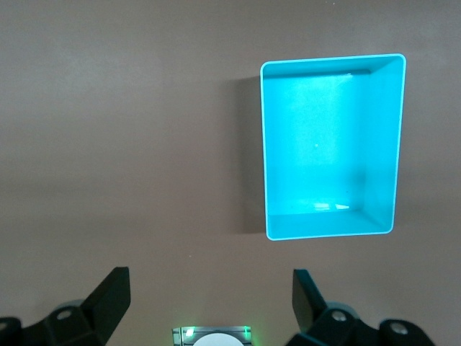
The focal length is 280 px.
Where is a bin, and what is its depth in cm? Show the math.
Position in the image: (389, 144)
Endpoints: (263, 149), (399, 145)
Apparent span = √((399 − 263)² + (149 − 145)²) = 136 px
Real span ≈ 25.3 cm
Distance = focal length × real span / apparent span = 280 × 25.3 / 136 = 52.1 cm
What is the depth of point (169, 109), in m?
0.572
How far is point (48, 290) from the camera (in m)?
0.664
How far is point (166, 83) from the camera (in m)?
0.560
